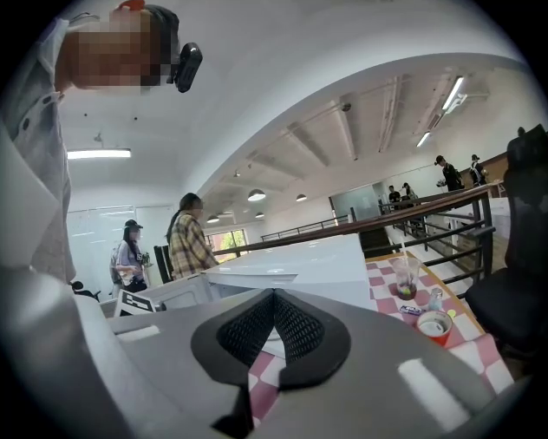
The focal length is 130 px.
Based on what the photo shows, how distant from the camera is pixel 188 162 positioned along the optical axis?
2.64 metres

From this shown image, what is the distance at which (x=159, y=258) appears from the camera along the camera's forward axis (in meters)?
1.36

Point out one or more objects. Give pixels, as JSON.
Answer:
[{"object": "drink cup", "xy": [405, 280]}, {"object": "red cup", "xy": [433, 326]}]

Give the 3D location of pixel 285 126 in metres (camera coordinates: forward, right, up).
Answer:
(1.304, 0.131, 1.060)

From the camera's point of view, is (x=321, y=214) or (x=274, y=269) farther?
(x=321, y=214)

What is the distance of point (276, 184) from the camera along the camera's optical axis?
5.91m

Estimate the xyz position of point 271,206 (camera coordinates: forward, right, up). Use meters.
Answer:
(6.330, -0.106, 0.612)

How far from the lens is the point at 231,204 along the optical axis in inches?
227.26

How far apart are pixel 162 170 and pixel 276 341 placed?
4.32 metres

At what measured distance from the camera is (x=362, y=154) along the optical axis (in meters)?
4.71

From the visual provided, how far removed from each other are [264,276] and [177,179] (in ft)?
13.59

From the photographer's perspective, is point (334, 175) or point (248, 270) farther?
point (334, 175)

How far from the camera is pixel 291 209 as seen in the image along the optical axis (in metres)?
5.75

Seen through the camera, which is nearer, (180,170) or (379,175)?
(180,170)

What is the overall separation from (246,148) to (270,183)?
4.31 m

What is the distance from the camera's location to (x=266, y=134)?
137.6 cm

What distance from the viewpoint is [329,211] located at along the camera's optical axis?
5.10 metres

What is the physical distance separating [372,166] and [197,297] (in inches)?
256.00
